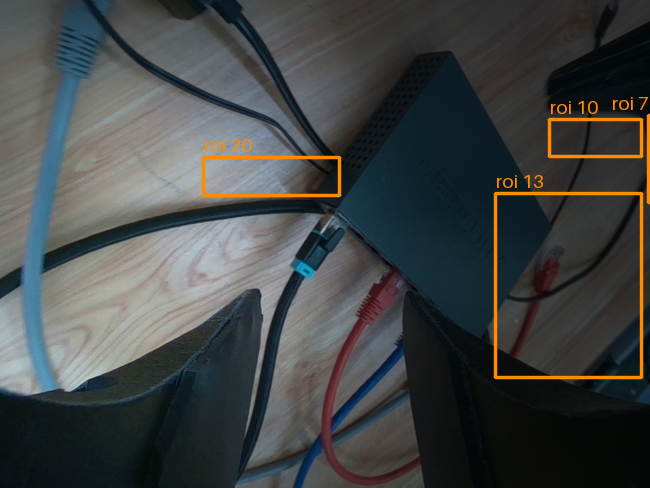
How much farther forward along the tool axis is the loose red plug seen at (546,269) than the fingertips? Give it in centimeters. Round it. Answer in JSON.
{"value_cm": 13}
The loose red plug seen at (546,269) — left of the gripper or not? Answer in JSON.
{"value": false}
